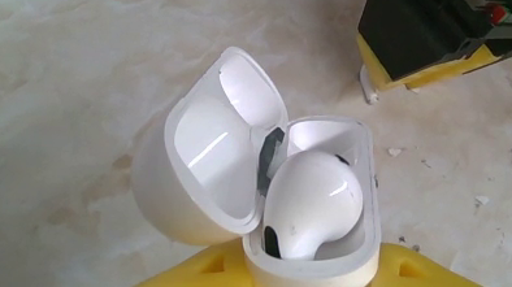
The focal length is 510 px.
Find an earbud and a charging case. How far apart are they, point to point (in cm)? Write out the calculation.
Earbud: at (315, 195), depth: about 7.6 cm
Charging case: at (205, 162), depth: about 8.0 cm
Gap across the image: about 1.7 cm
Depth gap = 8.0 - 7.6 = 0.4 cm
Total distance = sqrt(gap across the image^2 + depth gap^2) = sqrt(1.7^2 + 0.4^2) = 1.7 cm
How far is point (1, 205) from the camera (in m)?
0.22
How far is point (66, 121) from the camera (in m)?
0.25
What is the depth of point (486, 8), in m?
0.22
